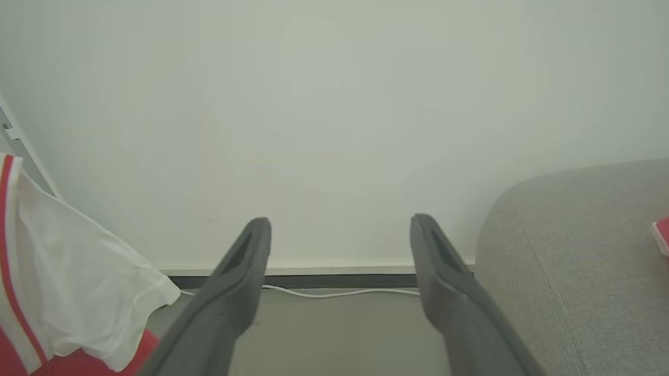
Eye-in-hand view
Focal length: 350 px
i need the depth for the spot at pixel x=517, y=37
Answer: 532 mm
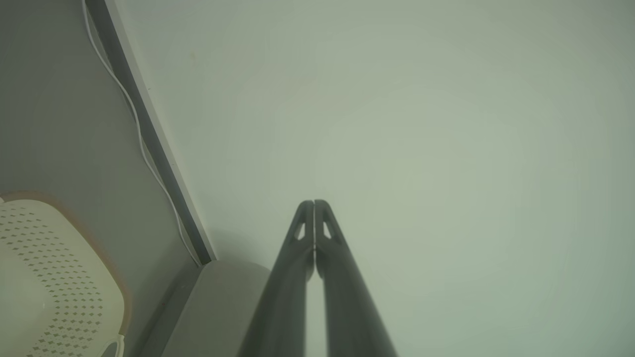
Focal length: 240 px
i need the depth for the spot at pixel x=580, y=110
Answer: 607 mm
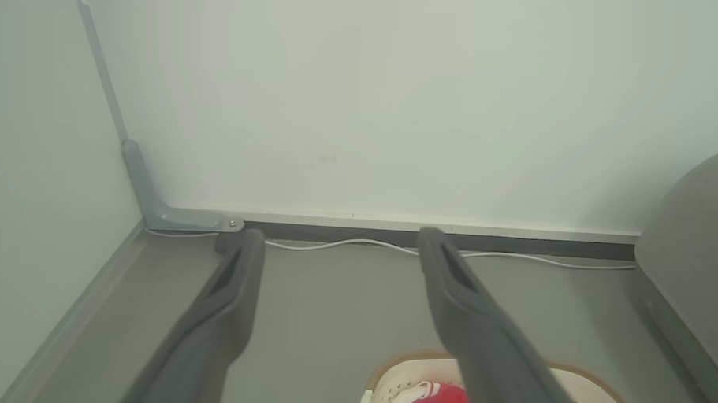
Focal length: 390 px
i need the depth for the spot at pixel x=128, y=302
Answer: 731 mm
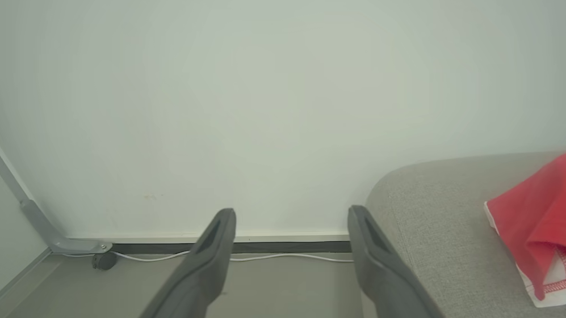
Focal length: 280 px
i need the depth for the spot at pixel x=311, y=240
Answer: 788 mm
